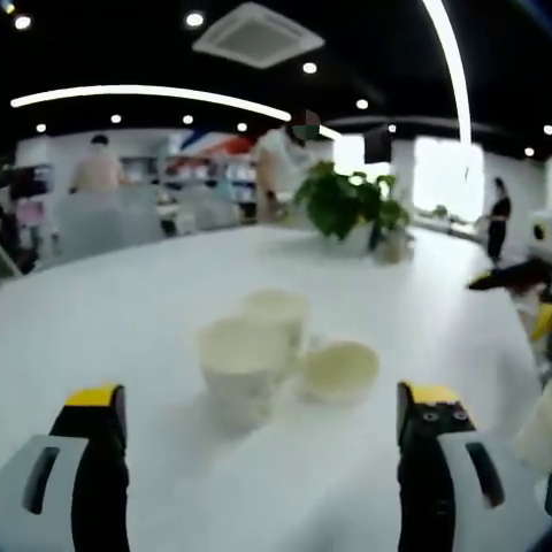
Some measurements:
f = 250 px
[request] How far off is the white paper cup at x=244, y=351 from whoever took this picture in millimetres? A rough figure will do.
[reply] 184 millimetres.
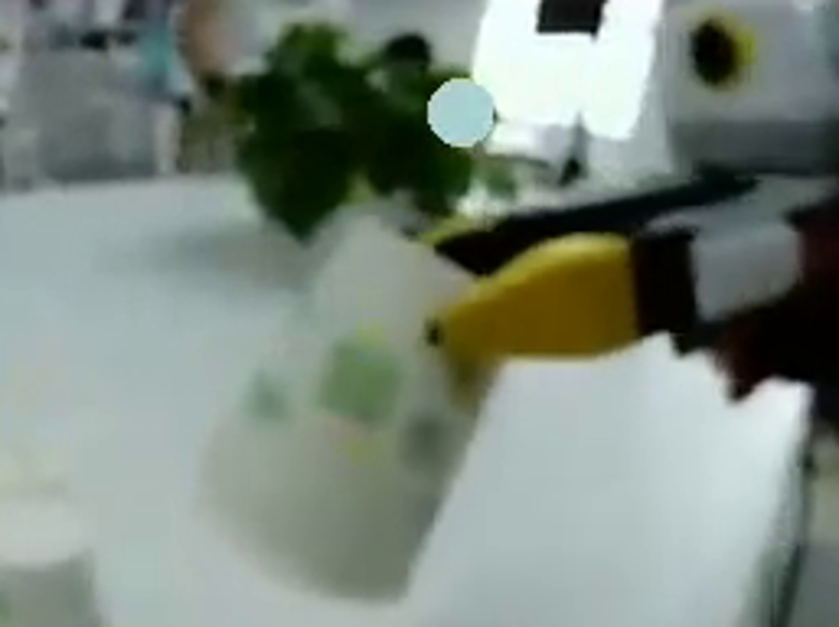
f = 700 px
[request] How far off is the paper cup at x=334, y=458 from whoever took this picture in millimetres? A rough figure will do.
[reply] 159 millimetres.
